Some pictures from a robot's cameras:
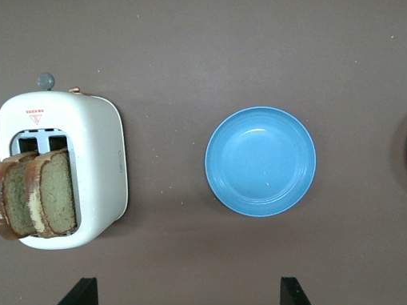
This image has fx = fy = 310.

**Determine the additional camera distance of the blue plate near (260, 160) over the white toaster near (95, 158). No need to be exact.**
13 cm

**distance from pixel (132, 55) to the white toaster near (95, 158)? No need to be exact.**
22 cm

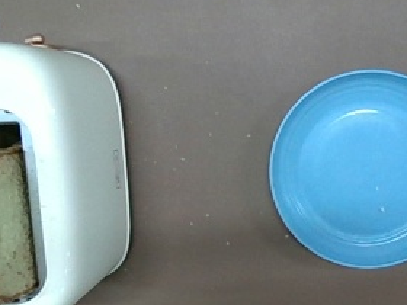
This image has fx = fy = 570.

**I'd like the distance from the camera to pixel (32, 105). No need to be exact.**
44 cm

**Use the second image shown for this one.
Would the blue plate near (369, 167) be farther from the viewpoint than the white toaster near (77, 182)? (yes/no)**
Yes

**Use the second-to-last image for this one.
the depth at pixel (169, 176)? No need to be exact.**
58 cm

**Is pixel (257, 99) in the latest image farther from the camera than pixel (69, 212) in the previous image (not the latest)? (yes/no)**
Yes

